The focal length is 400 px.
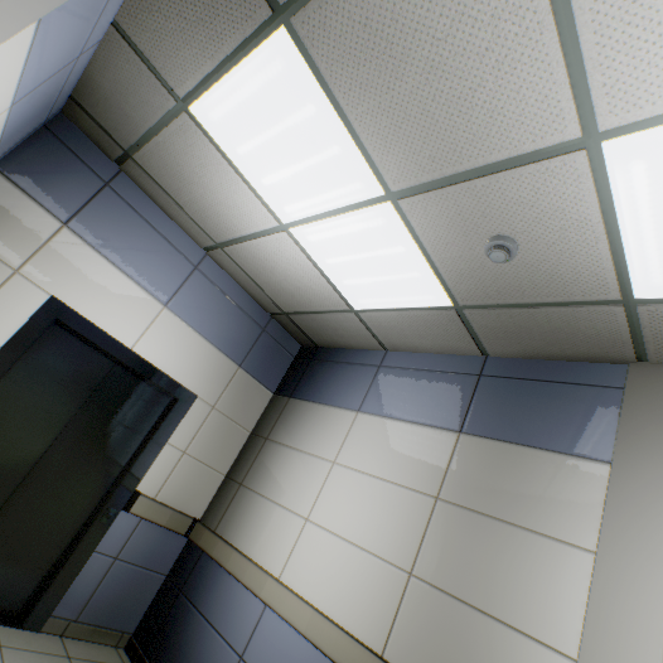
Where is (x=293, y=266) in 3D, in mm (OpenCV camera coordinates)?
(-330, -554, 3467)

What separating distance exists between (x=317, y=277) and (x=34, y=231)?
85.7 inches

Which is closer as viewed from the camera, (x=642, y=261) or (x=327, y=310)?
(x=642, y=261)

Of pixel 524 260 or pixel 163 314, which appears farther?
pixel 163 314

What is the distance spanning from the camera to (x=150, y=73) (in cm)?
241

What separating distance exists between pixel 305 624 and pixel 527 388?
2208 millimetres

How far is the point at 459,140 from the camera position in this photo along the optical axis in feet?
6.17

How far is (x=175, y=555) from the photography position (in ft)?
12.5

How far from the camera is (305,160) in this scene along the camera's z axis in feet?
7.92

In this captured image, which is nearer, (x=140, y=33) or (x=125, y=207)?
(x=140, y=33)

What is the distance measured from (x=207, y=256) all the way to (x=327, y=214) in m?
1.76

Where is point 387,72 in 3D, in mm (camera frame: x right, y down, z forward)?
(245, -1130, 1780)

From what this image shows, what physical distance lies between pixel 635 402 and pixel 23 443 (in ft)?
14.0

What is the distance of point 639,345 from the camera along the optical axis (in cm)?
242

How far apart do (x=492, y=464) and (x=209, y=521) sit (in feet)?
8.96

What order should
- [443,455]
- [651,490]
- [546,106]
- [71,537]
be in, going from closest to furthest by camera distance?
1. [546,106]
2. [651,490]
3. [443,455]
4. [71,537]

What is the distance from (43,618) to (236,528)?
1.53 meters

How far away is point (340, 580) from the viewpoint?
2.77 m

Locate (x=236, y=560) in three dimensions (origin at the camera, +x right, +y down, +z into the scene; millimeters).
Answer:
(-794, 1912, 3335)

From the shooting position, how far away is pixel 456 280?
8.75 feet

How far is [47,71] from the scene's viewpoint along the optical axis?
206cm

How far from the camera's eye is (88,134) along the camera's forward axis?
3.24 m

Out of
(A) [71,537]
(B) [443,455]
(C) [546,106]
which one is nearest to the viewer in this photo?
(C) [546,106]
